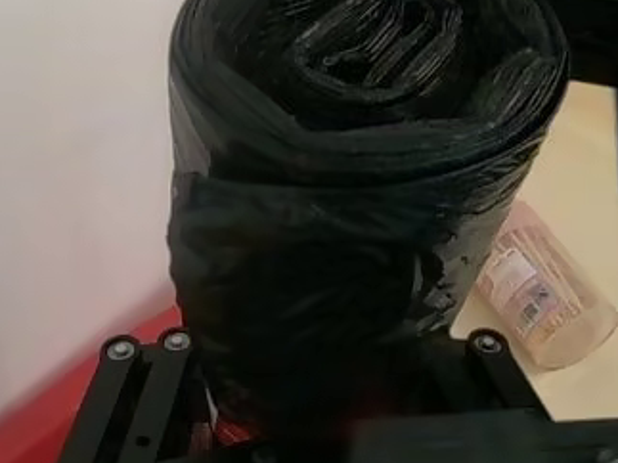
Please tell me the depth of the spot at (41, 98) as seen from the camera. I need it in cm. approximately 22.2 centimeters
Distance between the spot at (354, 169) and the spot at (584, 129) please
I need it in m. approximately 0.517 meters
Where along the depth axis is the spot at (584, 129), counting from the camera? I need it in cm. approximately 55.9 centimeters
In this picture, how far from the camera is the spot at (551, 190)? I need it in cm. approximately 51.6 centimeters
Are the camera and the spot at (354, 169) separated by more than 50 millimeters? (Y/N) Y
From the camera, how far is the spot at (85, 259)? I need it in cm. approximately 27.3 centimeters
